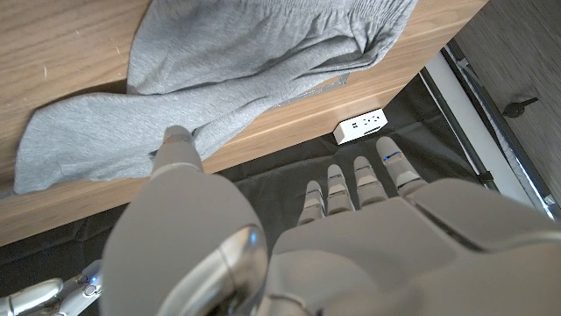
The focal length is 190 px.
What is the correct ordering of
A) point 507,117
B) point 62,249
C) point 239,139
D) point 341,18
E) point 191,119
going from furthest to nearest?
1. point 507,117
2. point 62,249
3. point 239,139
4. point 191,119
5. point 341,18

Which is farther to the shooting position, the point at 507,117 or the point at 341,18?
the point at 507,117

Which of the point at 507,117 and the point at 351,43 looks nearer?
the point at 351,43

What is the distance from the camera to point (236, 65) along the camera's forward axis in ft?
0.632

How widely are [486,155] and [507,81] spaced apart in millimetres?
366

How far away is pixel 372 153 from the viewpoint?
2.076 feet

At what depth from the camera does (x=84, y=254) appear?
564 mm

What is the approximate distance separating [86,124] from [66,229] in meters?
0.574

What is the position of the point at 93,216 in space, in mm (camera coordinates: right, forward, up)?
(-569, 588, -136)

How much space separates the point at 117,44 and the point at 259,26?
0.452 ft

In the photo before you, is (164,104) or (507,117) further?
(507,117)

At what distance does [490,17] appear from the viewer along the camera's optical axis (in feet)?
3.281

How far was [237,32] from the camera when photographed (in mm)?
169

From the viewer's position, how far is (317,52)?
0.694 ft

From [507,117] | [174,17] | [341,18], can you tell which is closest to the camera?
[174,17]

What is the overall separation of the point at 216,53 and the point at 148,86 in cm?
8.6

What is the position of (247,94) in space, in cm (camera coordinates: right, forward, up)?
(-4.1, 23.6, 8.1)

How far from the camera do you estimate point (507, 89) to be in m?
1.031

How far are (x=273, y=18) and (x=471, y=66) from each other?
1563 millimetres

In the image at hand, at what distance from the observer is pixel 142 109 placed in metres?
0.222

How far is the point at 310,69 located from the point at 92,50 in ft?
0.709

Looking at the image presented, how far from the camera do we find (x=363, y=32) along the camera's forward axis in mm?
212

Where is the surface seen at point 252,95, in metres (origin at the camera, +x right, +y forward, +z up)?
(-0.036, 0.240, 0.082)
